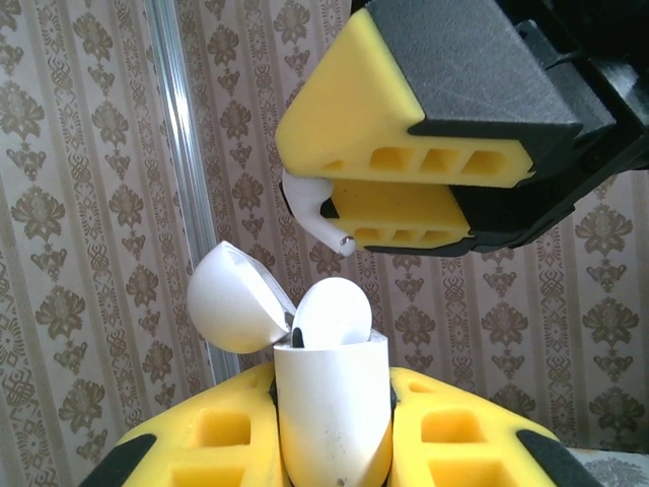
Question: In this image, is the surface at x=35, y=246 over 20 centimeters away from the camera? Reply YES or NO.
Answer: YES.

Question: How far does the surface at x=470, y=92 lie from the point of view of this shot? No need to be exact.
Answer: 9 centimeters.

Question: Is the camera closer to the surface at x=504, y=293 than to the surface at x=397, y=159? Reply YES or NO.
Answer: NO.

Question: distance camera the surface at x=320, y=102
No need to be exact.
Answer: 10 centimeters.

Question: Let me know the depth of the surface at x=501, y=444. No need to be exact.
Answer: 6 centimeters.

